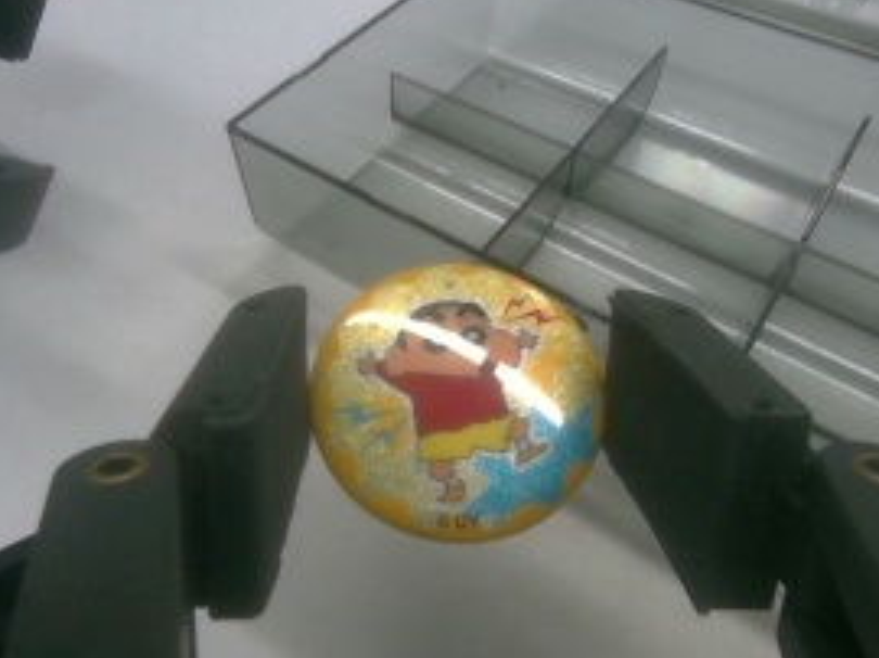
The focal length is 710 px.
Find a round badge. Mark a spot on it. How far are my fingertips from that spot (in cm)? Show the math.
Where the fingertips would meet: pixel (452, 334), depth ≈ 11.2 cm
Round badge: pixel (457, 382), depth ≈ 8.7 cm
Ahead = object depth − fingertip depth = 8.7 − 11.2 = -2.5 cm
Right of the fingertips ≈ -0.1 cm
Down from the fingertips ≈ 0.4 cm
Straight-line distance = √(ahead² + right² + down²) = √((-2.5)² + (-0.1)² + 0.4²) = 2.5 cm
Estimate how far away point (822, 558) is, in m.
0.065
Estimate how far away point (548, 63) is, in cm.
24.9
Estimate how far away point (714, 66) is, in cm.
21.5
